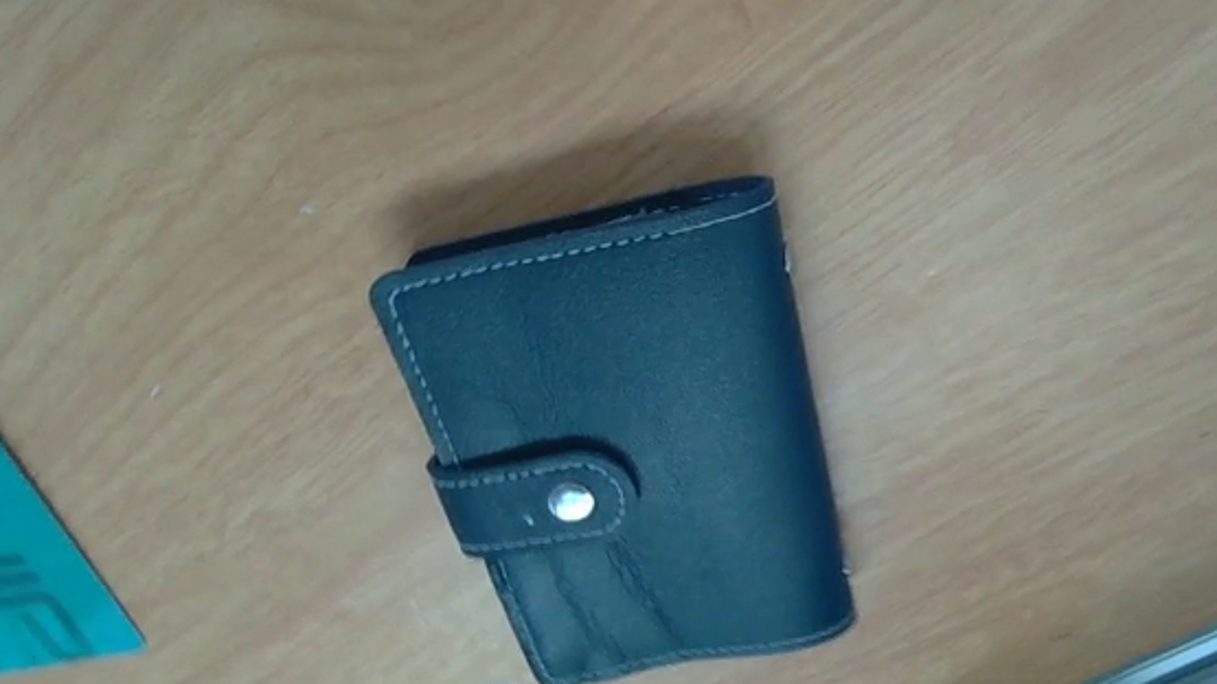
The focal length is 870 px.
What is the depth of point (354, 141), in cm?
16.1
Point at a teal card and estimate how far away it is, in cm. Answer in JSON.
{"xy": [60, 614], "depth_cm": 21.7}
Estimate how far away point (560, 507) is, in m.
0.175
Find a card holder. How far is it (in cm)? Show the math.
Position in the image: (601, 362)
Edges: (431, 476), (815, 404)
Apparent size = √((815 − 431)² + (476 − 404)²) = 391 px
Actual size ≈ 7.9 cm
Distance from the camera = focal length × actual size ÷ apparent size = 870 × 7.9 ÷ 391 = 17.6 cm
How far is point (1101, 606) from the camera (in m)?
0.212
